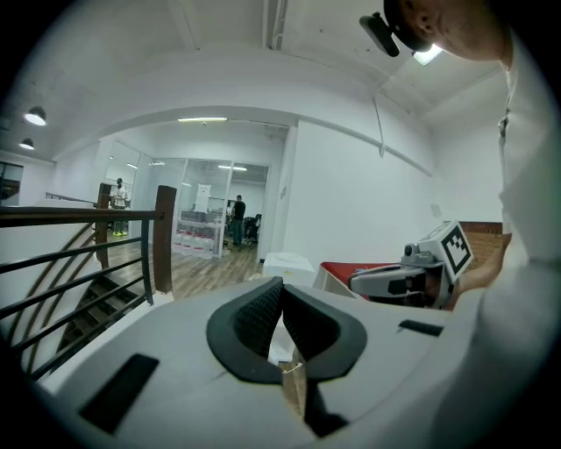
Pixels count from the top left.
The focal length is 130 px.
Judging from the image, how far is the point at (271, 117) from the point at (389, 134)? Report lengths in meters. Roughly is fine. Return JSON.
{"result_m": 1.5}
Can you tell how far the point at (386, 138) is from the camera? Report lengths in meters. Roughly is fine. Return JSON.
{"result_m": 1.2}
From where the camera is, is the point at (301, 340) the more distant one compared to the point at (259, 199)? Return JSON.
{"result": false}
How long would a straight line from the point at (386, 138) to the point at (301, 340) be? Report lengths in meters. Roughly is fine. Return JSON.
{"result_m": 2.0}
